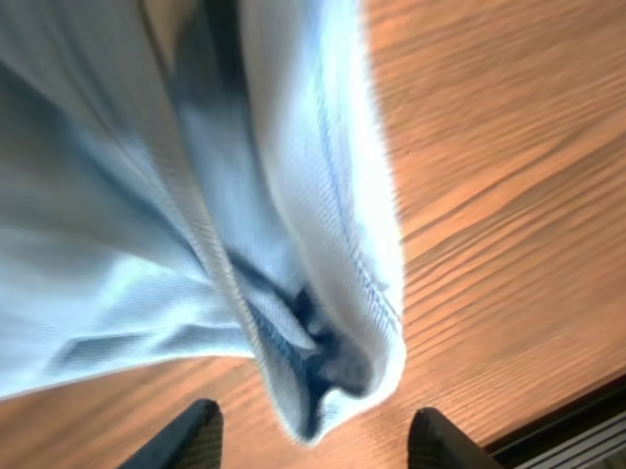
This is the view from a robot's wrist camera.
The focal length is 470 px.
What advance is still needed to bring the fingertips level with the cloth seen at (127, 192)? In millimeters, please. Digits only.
47
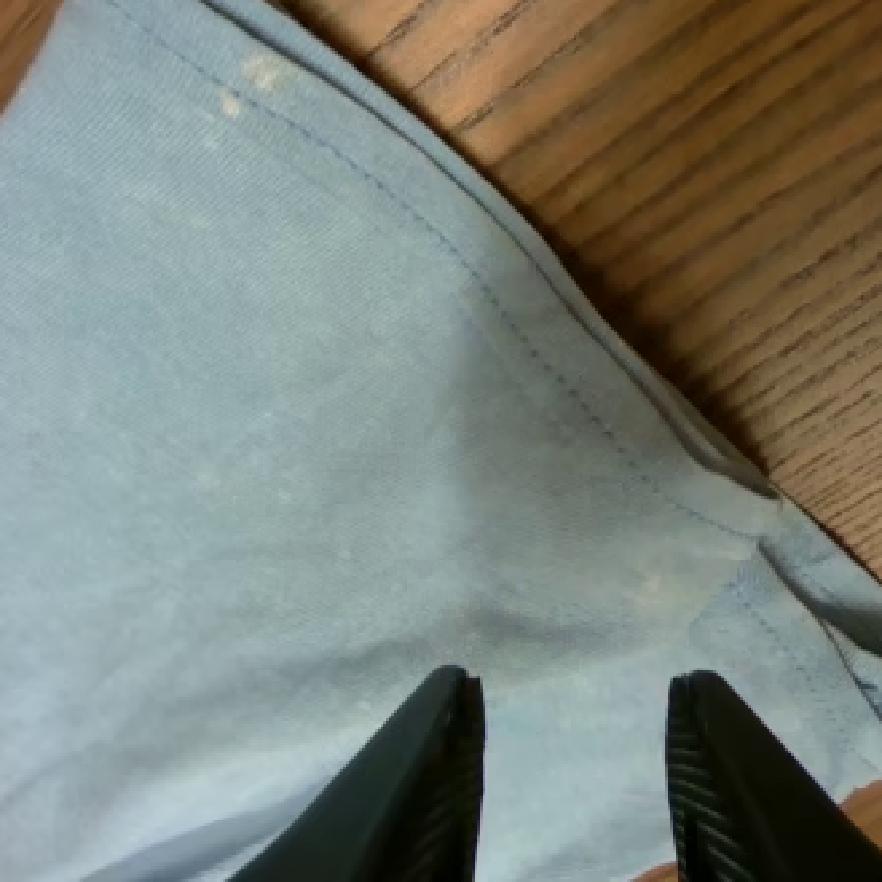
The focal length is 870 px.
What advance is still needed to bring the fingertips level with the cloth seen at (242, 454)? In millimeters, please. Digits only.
82
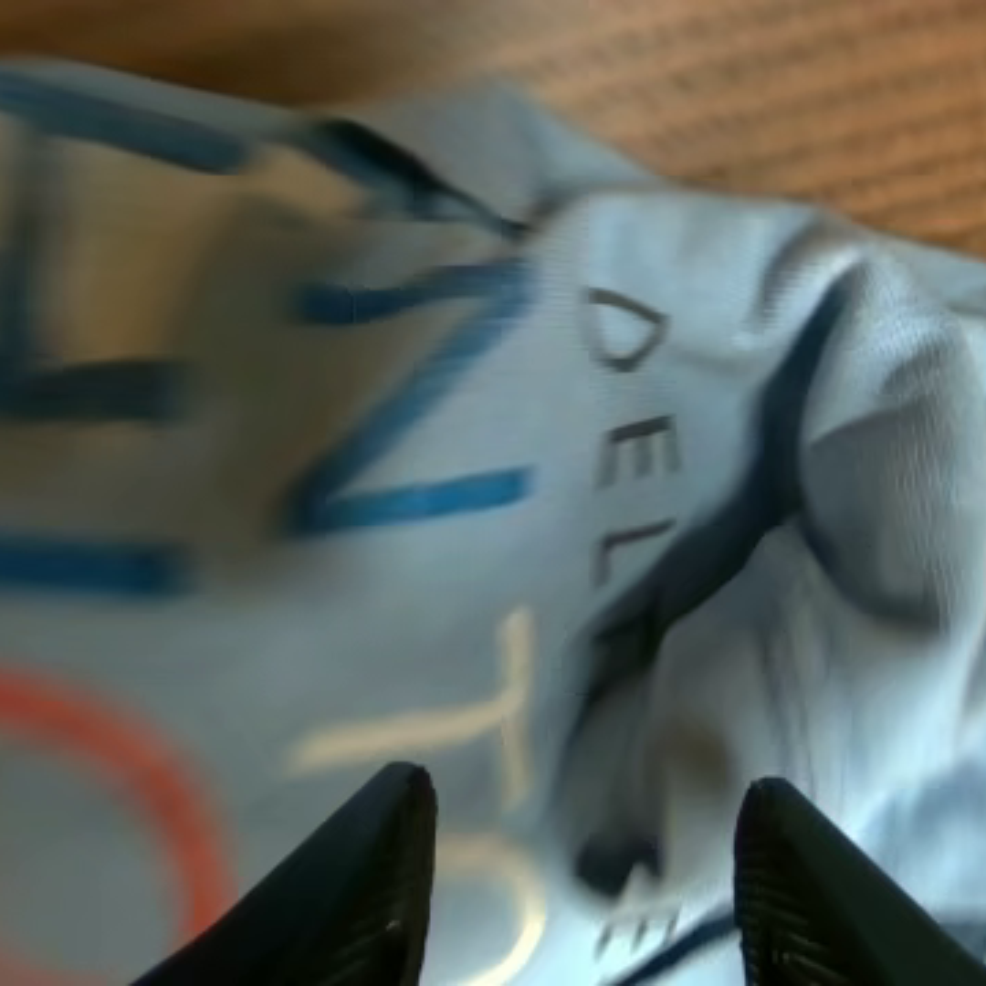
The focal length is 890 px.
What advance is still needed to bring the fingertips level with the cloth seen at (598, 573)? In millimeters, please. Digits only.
47
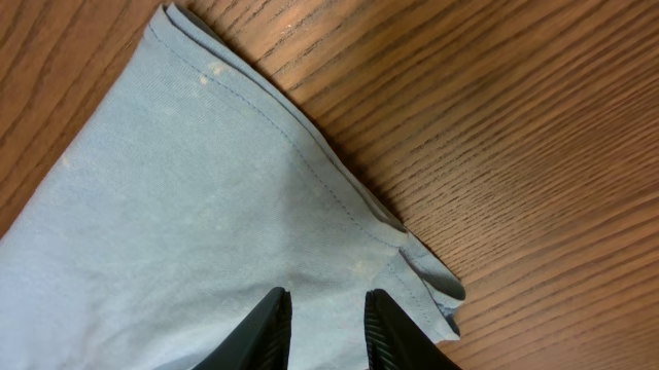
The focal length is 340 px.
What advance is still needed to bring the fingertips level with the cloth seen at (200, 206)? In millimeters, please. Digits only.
82
